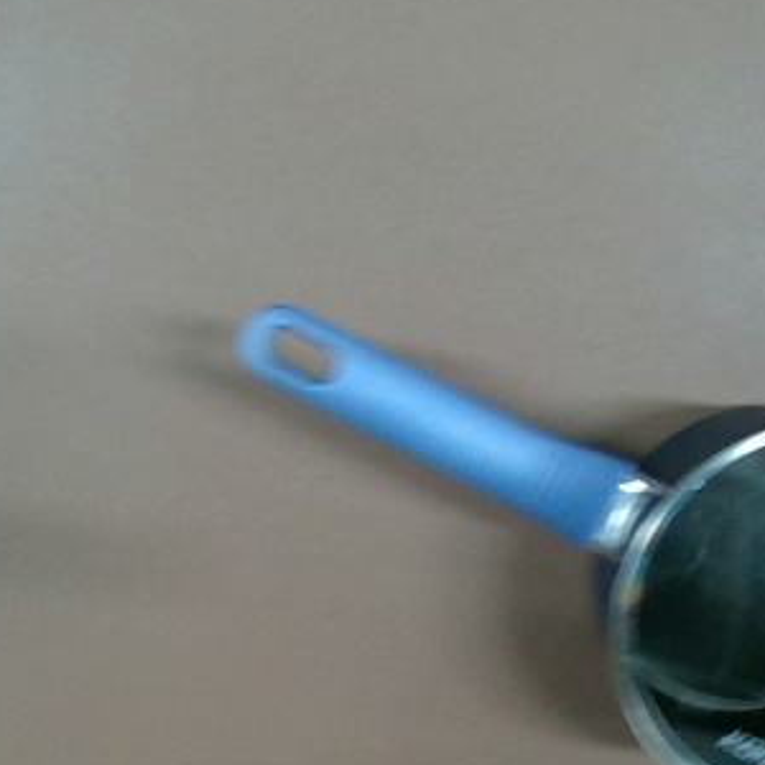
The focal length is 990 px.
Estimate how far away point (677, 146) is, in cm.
43.8
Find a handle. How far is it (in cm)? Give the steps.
Location: (582, 493)
Edges: (246, 325), (631, 517)
Size in pixels = sqrt((631 - 246)^2 + (517 - 325)^2) = 430 px
True size ≈ 16.5 cm
Distance from the camera = focal length * true size / size in pixels = 990 * 16.5 / 430 = 38.0 cm
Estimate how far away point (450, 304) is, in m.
0.452
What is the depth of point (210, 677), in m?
0.489
